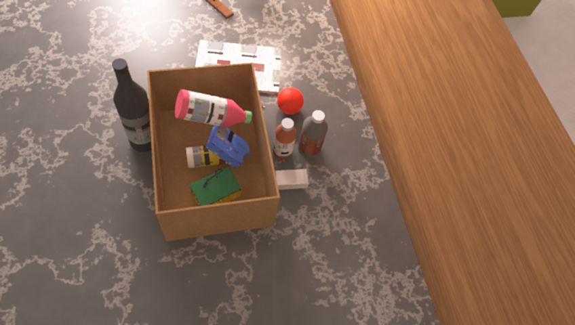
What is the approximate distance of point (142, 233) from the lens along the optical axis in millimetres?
1081

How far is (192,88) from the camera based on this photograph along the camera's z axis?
46.78 inches

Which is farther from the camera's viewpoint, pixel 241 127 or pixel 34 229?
pixel 241 127

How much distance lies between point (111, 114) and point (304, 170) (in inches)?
21.56

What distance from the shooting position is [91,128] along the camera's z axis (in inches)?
47.36

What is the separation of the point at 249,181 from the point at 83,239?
1.367 ft

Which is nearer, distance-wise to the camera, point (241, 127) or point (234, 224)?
point (234, 224)

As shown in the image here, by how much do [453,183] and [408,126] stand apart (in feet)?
0.825

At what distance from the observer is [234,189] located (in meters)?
1.114

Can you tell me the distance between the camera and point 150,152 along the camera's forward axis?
46.78 inches

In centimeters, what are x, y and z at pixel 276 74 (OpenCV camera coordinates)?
(-3.3, -26.2, 134.3)

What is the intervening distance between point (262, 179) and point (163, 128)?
30.6 centimetres

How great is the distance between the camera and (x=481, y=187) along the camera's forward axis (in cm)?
97.6

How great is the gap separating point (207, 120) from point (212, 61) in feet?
1.159

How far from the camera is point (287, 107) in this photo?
124.4 cm

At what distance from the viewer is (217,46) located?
54.00 inches

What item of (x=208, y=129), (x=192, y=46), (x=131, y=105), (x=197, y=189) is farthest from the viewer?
(x=192, y=46)

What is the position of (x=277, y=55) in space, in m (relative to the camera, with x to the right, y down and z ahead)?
(-0.030, -0.327, 1.379)

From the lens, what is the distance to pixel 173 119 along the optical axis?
1240mm

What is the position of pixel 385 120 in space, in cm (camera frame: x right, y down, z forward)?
(30.9, -13.1, 143.0)

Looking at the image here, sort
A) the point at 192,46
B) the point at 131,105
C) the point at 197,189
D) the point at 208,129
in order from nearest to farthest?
the point at 131,105, the point at 197,189, the point at 208,129, the point at 192,46

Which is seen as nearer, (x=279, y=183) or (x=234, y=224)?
(x=234, y=224)

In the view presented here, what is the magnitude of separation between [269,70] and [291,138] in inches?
12.13
